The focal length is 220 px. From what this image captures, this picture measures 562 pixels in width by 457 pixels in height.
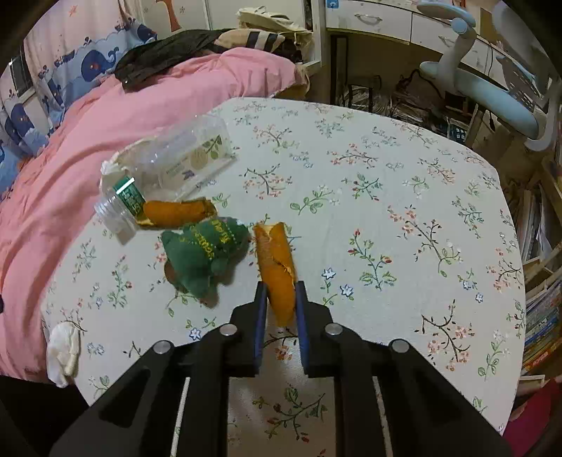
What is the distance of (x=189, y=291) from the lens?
131mm

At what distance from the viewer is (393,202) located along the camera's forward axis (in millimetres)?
179

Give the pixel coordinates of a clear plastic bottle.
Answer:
[176, 165]

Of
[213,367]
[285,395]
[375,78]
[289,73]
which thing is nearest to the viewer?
[213,367]

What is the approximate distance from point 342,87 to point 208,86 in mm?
1072

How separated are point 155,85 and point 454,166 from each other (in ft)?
2.187

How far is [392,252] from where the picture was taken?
15.0cm

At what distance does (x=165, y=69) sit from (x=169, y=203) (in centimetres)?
56.4

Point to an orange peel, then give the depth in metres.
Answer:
(276, 260), 0.130 metres

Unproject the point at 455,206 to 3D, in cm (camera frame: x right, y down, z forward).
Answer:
(18.4, -3.1, 17.0)

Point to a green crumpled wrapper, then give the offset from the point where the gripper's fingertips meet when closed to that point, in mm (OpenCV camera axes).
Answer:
(207,250), offset (-49, -27, 7)

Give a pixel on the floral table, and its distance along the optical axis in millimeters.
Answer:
(404, 197), 182 millimeters

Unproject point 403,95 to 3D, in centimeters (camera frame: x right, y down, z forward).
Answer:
(75.7, -87.2, 96.4)

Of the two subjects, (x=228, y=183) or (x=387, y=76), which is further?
(x=387, y=76)

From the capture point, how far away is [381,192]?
187 mm

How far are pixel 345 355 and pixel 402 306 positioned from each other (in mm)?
88

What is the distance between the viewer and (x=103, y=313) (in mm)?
131

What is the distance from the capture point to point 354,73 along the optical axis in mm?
1136

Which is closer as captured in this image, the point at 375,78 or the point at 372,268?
the point at 372,268

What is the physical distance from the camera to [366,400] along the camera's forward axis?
43 mm

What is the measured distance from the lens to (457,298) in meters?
0.119
